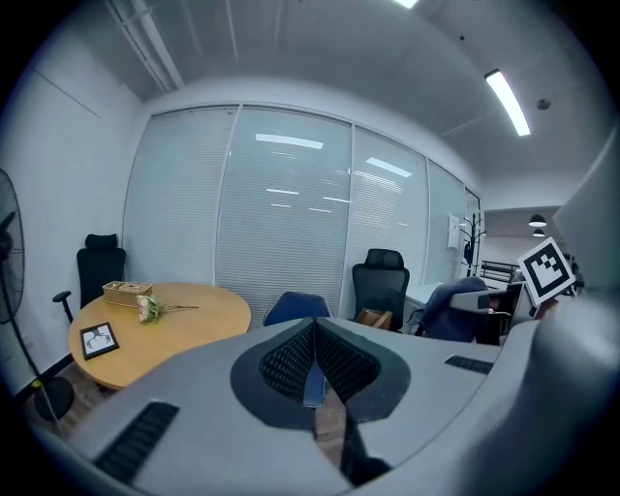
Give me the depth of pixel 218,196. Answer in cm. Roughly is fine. Roughly 98 cm from the viewpoint.
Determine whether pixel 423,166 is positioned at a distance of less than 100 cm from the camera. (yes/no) no
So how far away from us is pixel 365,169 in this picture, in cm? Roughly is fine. That's 123 cm.
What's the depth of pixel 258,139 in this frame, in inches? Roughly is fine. Roughly 40 in from the viewpoint.
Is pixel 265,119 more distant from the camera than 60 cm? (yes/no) yes
